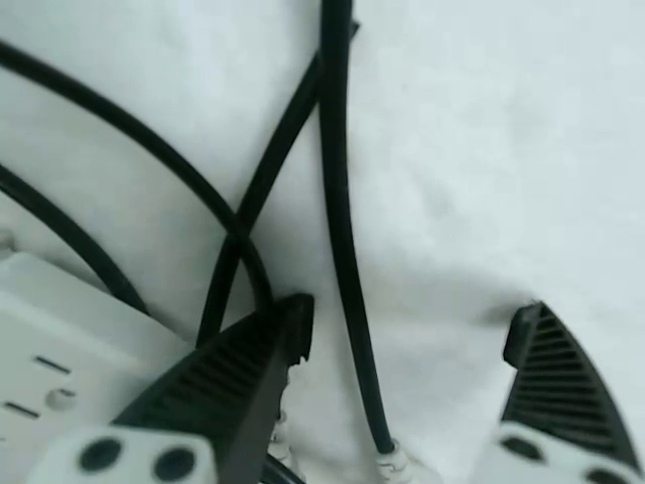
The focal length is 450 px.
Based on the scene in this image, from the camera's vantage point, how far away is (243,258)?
0.358 feet

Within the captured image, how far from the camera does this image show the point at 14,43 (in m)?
0.083

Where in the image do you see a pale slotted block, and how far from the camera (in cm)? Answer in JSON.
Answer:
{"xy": [44, 354], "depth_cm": 9.8}

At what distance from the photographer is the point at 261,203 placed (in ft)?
0.333

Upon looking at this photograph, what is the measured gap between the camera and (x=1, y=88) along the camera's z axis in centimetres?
8.7

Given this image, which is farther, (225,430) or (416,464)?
(416,464)

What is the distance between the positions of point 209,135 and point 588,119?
0.076 m

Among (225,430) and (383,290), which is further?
(383,290)

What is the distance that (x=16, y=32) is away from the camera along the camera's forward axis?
0.269ft

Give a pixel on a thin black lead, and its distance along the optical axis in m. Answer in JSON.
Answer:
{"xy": [343, 202], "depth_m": 0.100}

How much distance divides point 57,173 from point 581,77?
0.107 metres

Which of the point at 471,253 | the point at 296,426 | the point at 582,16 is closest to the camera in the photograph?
the point at 582,16

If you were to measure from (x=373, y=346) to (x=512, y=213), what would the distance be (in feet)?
0.168

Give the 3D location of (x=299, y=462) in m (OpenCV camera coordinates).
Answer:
(-0.011, 0.075, 0.156)

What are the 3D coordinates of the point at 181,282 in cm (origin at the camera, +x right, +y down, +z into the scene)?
(-3.7, 1.0, 11.3)

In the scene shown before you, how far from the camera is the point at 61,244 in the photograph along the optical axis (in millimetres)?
110

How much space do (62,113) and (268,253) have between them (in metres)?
0.051

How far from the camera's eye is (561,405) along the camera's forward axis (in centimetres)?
8.6

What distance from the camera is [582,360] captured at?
0.096 metres
